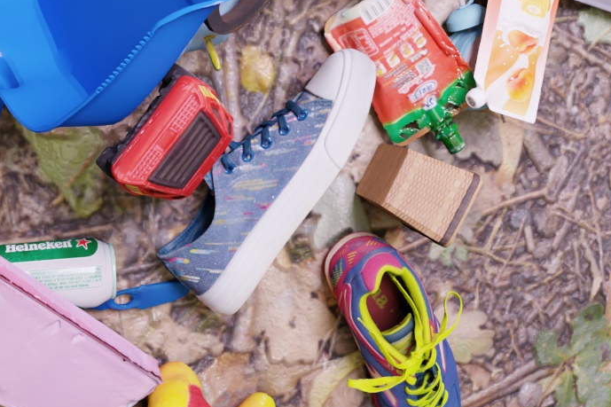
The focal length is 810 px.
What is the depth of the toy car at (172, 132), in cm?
55.9
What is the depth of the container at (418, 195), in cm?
66.5
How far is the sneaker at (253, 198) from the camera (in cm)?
63.2
